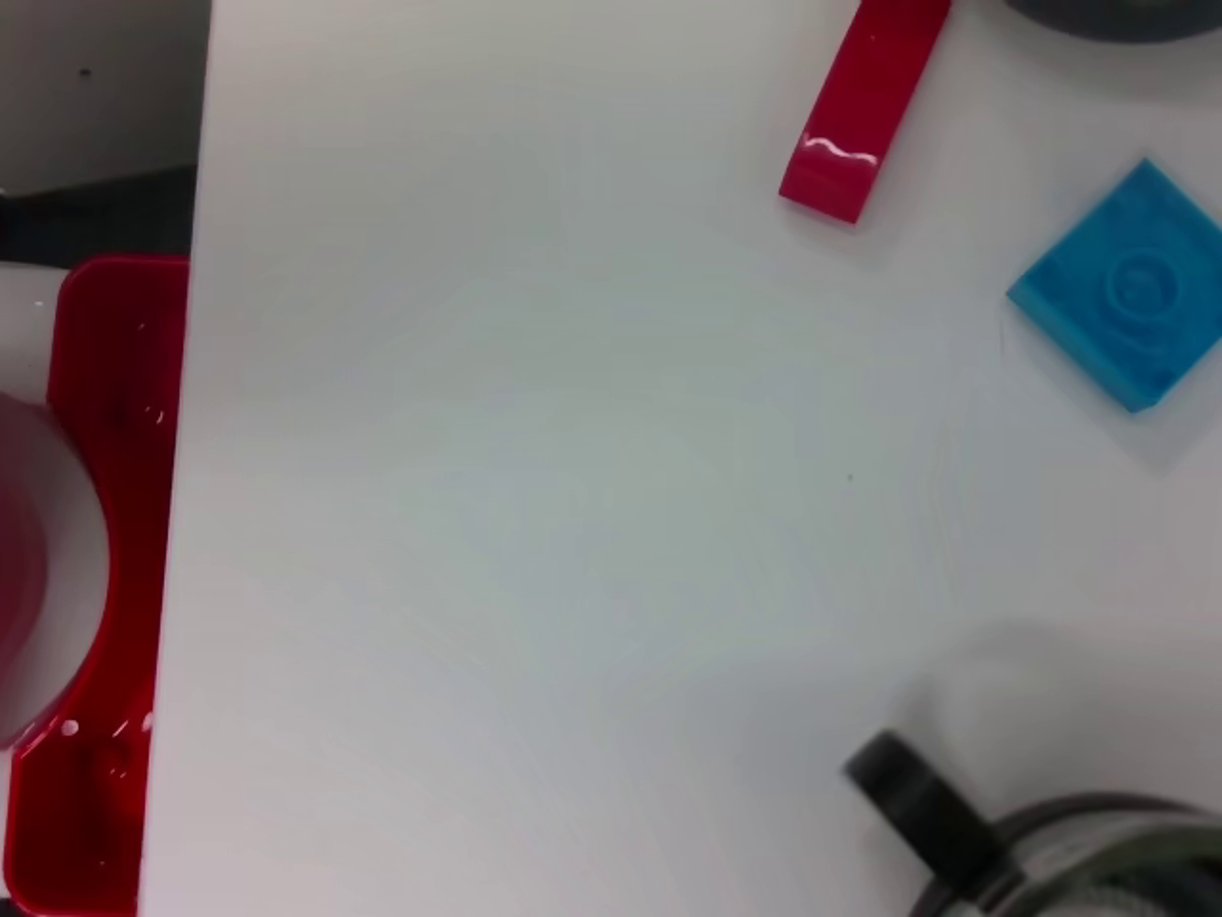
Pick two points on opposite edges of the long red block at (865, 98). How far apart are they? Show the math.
True span ≈ 1.6 cm
Opposite edges: (826, 81), (904, 116)
Span in the image = √((904 − 826)² + (116 − 81)²) = 85 px
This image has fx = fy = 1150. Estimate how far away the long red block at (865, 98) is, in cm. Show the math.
Distance = focal length × true span ÷ span in the image = 1150 × 1.6 ÷ 85 = 21.6 cm
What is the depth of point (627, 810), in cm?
20.8
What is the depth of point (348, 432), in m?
0.218
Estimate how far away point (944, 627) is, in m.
0.210
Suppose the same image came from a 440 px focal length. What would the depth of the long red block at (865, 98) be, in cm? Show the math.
Distance = focal length × true span ÷ span in the image = 440 × 1.6 ÷ 85 = 8.3 cm
